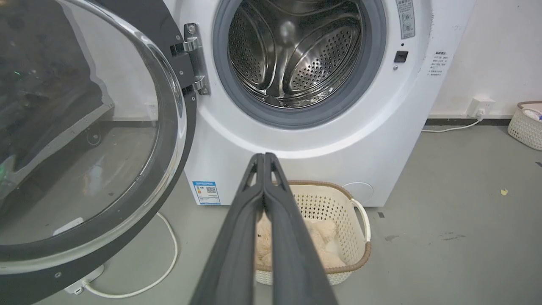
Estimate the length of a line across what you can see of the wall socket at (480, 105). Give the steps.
True span ≈ 10.1 cm
Opposite edges: (475, 117), (485, 97)
Span in the image = √((485 − 475)² + (117 − 97)²) = 22 px
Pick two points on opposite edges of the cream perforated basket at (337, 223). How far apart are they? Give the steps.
True span ≈ 23.1 cm
Opposite edges: (320, 182), (356, 269)
Span in the image = √((356 − 320)² + (269 − 182)²) = 94 px
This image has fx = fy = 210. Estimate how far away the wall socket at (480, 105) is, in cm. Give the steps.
Depth = focal length × true span / span in the image = 210 × 10.1 / 22 = 96.4 cm
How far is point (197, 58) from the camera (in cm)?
41.4
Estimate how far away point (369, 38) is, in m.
0.390
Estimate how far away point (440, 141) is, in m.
0.966
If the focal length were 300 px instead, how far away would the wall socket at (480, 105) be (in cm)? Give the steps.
Depth = focal length × true span / span in the image = 300 × 10.1 / 22 = 137.7 cm
